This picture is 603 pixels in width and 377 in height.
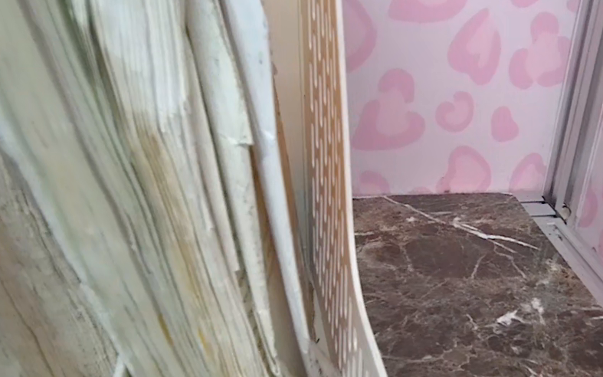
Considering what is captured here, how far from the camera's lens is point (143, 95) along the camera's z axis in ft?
0.476

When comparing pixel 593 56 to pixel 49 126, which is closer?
pixel 49 126

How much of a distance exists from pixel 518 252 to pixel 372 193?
175 millimetres

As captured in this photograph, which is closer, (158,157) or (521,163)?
(158,157)

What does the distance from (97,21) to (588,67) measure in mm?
456

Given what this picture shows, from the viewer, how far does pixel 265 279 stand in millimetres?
180

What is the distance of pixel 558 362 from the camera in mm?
284

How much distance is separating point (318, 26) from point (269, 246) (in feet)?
0.407

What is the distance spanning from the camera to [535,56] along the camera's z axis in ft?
1.577

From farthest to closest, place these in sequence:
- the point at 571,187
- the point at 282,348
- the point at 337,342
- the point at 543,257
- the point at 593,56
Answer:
1. the point at 571,187
2. the point at 593,56
3. the point at 543,257
4. the point at 337,342
5. the point at 282,348

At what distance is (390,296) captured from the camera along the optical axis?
35.3 centimetres

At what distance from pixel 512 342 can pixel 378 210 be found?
0.611 feet

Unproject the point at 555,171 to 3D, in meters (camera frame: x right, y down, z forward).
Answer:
(0.272, -0.020, 0.514)

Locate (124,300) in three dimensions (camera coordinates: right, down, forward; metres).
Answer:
(-0.050, 0.032, 0.173)

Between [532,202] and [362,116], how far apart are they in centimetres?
20.4

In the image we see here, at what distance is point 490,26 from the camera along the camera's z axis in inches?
18.56

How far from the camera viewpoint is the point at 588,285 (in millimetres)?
350

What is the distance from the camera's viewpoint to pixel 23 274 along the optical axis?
0.709 feet

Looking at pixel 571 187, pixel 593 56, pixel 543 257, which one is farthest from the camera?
pixel 571 187

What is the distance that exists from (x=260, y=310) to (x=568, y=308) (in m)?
0.251

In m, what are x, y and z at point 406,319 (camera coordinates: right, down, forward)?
(0.069, 0.081, 0.332)

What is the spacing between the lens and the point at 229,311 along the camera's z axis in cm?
17.4

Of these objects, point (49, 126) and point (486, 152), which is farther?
point (486, 152)
